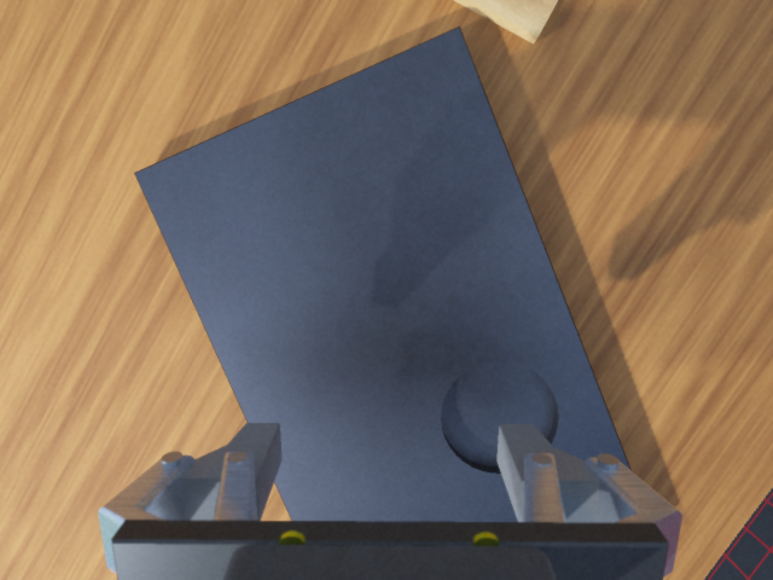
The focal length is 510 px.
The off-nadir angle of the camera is 7 degrees.
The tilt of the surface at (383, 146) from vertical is 90 degrees.
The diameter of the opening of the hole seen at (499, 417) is 4 centimeters.
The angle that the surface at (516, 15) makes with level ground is 1 degree.
